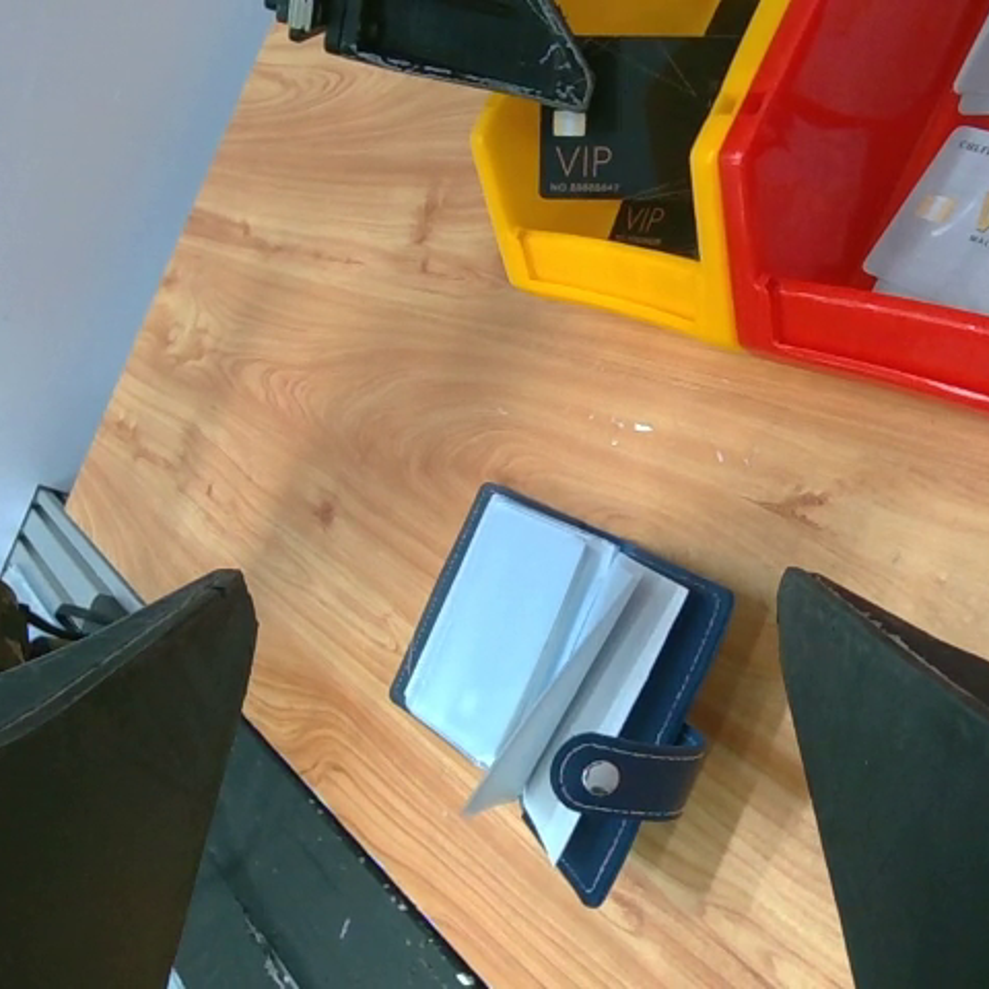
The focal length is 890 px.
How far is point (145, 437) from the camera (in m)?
0.649
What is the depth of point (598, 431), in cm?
35.8
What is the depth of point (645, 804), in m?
0.240
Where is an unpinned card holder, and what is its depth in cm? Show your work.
Location: (549, 582)
Opposite edges: (512, 798), (629, 545)
Size in pixels = √((629 - 512)² + (798 - 545)²) = 279 px
Physical size ≈ 9.6 cm
Depth = focal length · physical size / size in pixels = 890 · 9.6 / 279 = 30.6 cm
